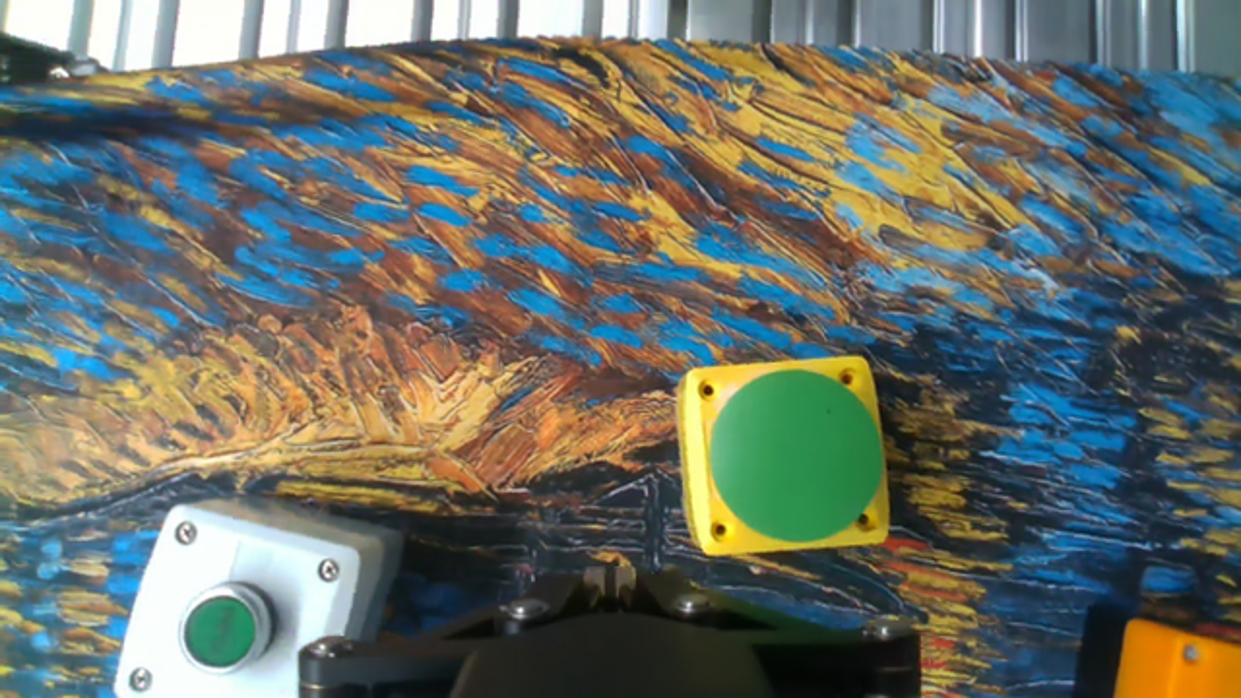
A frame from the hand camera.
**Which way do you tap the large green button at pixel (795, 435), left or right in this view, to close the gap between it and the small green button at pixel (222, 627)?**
Left.

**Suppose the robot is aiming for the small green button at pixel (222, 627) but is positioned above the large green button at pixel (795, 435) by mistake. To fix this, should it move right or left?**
Left.

